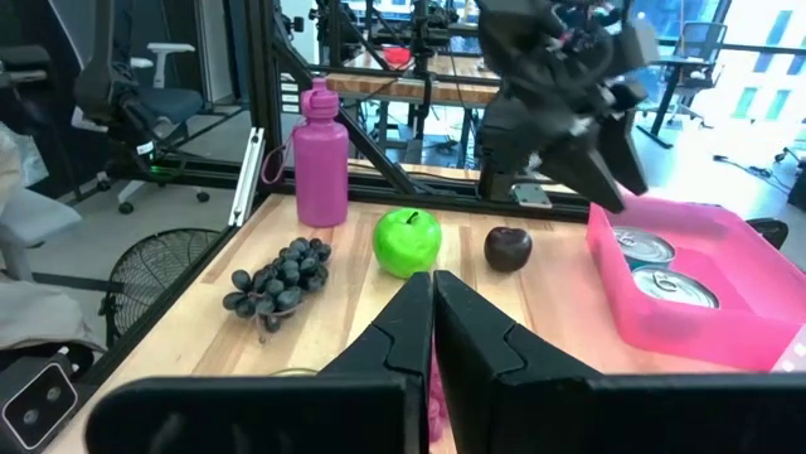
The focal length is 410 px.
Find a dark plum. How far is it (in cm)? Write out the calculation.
Position in the image: (506, 247)
Edge pixels: (484, 249), (530, 249)
Size in the image = 530 − 484 = 46 px
Real size ≈ 5.5 cm
Distance = focal length × real size / size in the image = 410 × 5.5 / 46 = 49.0 cm
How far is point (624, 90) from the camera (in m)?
0.36
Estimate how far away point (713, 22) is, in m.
3.62
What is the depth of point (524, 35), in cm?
33.1
